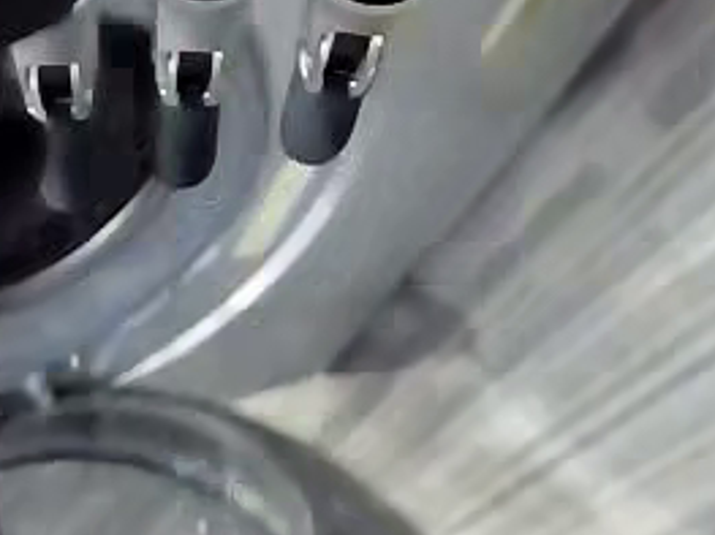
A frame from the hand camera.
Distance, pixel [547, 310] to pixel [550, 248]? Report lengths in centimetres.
5.5 centimetres
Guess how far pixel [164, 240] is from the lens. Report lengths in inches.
22.2 inches
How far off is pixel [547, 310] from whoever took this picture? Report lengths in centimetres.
76.7 centimetres
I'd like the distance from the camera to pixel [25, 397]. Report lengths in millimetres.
571 millimetres
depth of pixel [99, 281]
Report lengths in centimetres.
55.8 centimetres
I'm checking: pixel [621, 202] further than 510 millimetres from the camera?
yep
